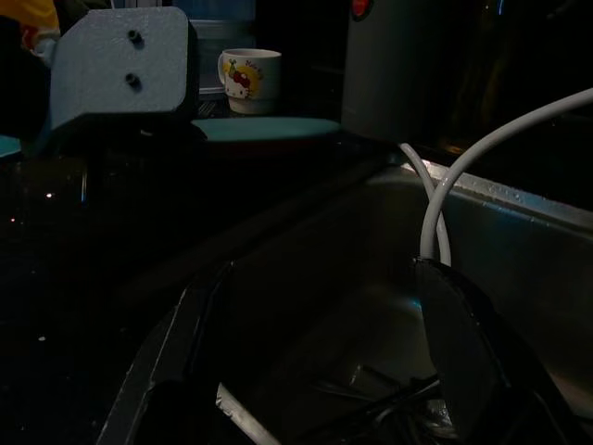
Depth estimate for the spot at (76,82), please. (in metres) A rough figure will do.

~0.18 m

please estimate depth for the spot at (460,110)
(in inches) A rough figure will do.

~18 in

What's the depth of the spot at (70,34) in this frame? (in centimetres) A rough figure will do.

~18 cm

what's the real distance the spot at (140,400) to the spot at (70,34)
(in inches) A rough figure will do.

~7 in

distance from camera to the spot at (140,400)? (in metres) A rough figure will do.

~0.06 m

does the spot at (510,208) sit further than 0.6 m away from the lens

no

